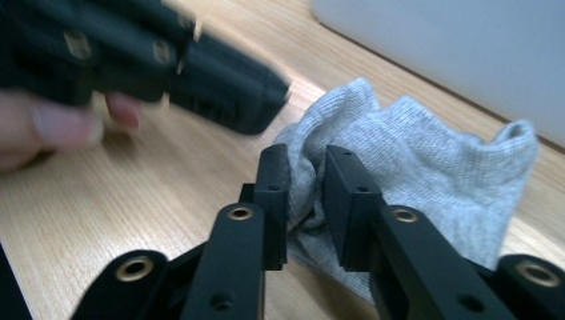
The grey sock near column 427, row 154 and the surface at column 375, row 227 are 0.040 meters apart.
Taking depth into account, the surface at column 227, row 92 and the surface at column 120, row 172 are 0.079 meters apart.
The camera depth at the grey sock near column 427, row 154 is 0.095 meters.
